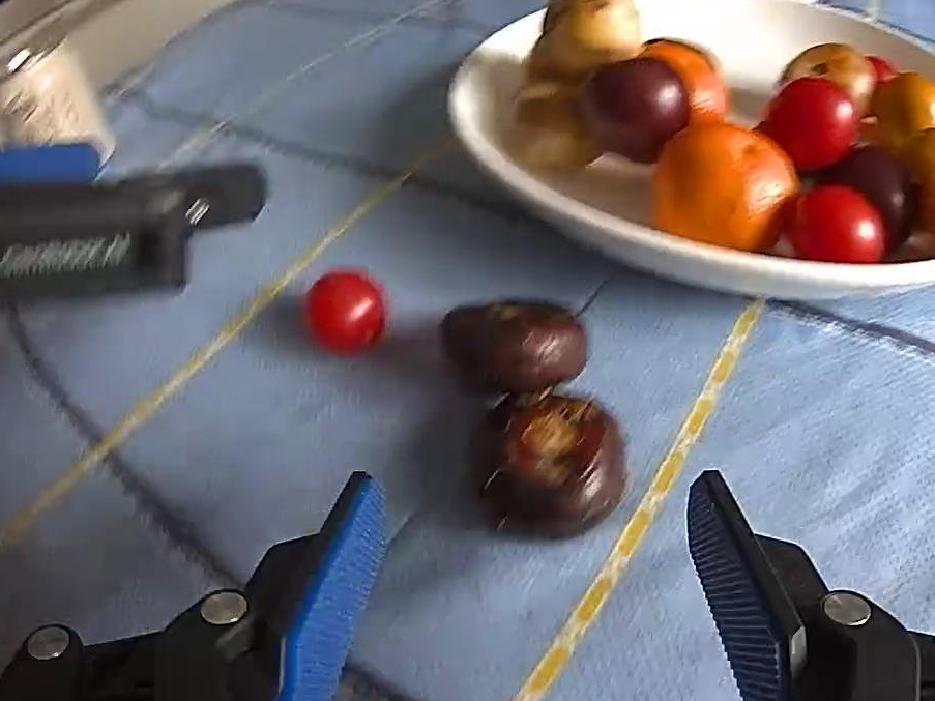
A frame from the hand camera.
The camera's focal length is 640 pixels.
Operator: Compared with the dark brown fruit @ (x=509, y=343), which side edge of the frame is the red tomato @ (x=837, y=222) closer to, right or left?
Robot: right
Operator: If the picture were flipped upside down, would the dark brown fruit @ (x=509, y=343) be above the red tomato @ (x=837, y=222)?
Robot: yes
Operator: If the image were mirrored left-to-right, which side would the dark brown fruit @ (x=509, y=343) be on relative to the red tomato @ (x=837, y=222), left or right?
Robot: right
